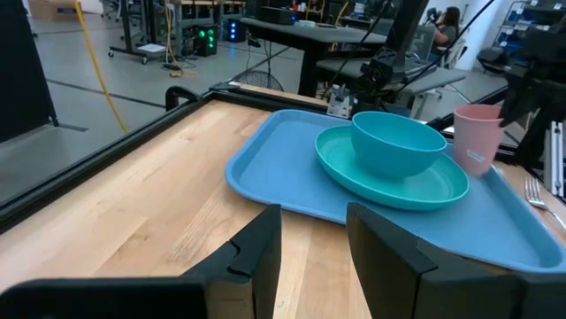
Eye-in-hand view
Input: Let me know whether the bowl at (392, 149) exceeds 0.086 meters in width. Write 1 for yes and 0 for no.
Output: 1
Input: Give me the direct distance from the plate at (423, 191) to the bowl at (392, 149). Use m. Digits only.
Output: 0.103
